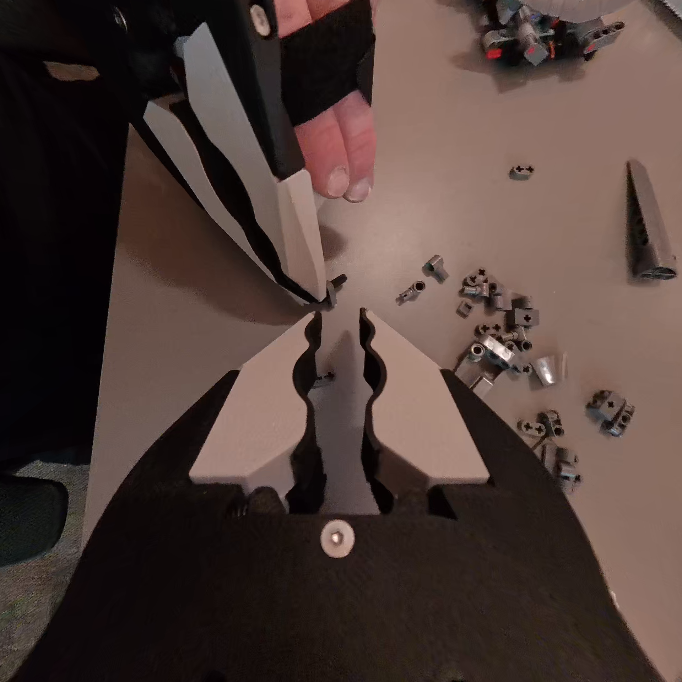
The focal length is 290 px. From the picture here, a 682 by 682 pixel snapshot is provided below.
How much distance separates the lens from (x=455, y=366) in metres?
0.175

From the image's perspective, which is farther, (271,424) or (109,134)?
(109,134)

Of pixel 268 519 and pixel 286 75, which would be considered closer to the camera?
pixel 268 519

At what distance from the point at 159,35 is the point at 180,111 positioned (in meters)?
0.019

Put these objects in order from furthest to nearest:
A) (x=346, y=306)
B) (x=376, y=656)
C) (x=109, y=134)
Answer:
(x=109, y=134)
(x=346, y=306)
(x=376, y=656)

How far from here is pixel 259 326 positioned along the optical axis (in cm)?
16.6

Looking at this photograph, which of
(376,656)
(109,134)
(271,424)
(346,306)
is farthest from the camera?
(109,134)

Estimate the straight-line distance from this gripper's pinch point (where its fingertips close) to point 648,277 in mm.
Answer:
211

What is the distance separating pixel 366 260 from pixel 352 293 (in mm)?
23

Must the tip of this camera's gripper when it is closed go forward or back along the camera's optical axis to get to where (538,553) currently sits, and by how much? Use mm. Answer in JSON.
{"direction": "back", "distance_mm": 101}

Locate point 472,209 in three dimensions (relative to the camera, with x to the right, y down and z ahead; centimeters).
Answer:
(8.6, -8.6, 18.7)

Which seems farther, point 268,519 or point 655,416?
point 655,416

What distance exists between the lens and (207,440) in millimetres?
70

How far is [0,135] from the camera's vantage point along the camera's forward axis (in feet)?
0.512

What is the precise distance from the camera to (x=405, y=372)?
0.306 feet

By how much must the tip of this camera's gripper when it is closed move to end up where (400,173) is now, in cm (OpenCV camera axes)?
(3.8, -9.3, 3.2)

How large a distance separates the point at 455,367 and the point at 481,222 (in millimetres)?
97

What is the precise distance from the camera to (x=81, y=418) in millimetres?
257

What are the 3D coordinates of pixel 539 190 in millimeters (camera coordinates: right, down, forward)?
(134, -102, 194)

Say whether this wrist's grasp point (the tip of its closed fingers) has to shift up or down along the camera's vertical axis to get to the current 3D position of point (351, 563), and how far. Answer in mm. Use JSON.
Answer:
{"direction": "down", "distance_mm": 51}

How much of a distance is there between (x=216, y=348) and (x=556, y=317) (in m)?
0.212

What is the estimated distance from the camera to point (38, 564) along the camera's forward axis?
2.549ft

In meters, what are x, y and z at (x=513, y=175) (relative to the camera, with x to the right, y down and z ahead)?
(0.115, -0.111, 0.191)

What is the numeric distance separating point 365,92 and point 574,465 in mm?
220

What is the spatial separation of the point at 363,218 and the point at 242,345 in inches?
4.21

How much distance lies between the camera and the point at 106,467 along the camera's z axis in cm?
14.9

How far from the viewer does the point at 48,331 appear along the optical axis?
18.7cm
